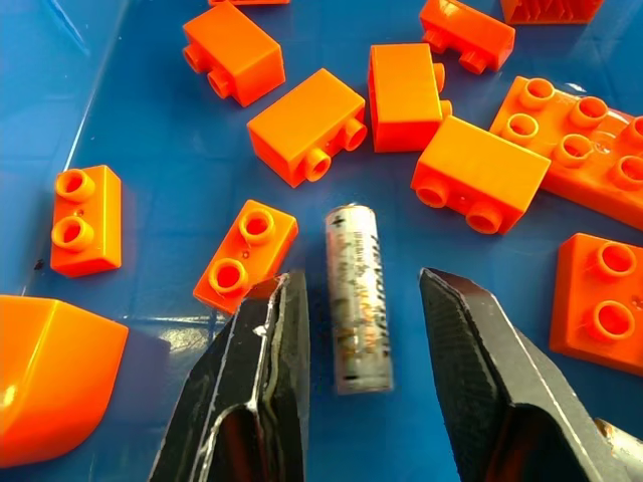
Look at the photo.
Prompt: Estimate how far pixel (x=524, y=54) lies from pixel (x=400, y=254) in the physical scene.
Response: approx 3.7 inches

Prompt: Estimate how far pixel (x=436, y=86) lies from pixel (x=330, y=65) in the physical scene.
Response: approx 1.7 inches

Prompt: Estimate how far pixel (x=299, y=252) lies from pixel (x=332, y=373) in the physical scene.
Response: approx 1.4 inches

Prompt: Let me know the depth of pixel (x=299, y=252).
Response: Pixel (x=299, y=252) sits about 4.5 inches away.

